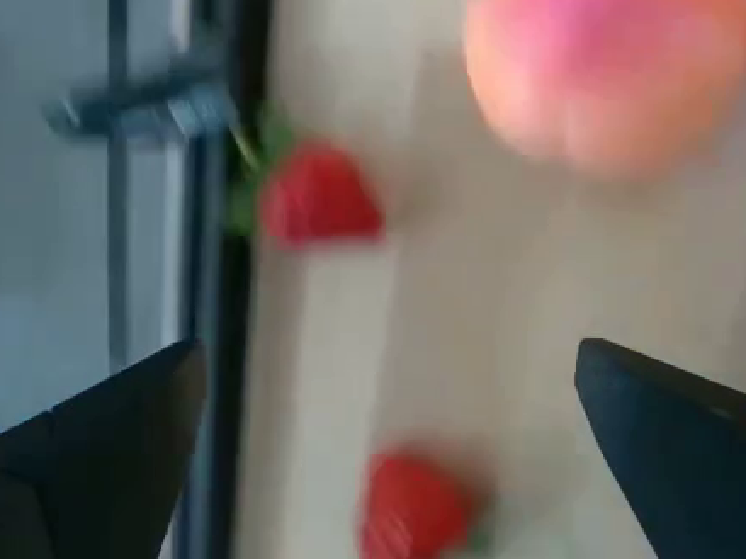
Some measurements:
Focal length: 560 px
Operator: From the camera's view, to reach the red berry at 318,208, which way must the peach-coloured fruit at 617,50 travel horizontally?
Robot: Left.
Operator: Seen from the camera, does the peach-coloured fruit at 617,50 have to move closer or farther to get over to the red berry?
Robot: Farther.
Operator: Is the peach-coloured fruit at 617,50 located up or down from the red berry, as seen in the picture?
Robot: Up.
